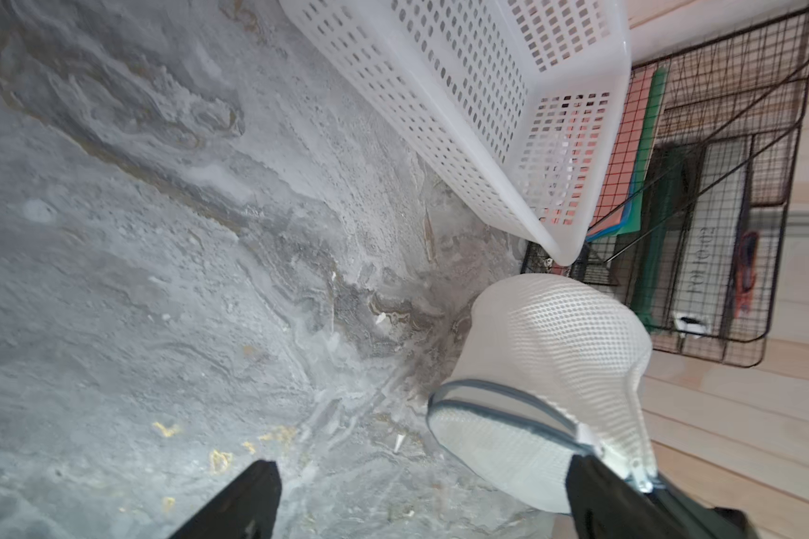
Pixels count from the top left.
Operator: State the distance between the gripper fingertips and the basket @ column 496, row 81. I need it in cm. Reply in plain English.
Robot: Measured at the fingertips, my distance to the basket @ column 496, row 81 is 38.2 centimetres.
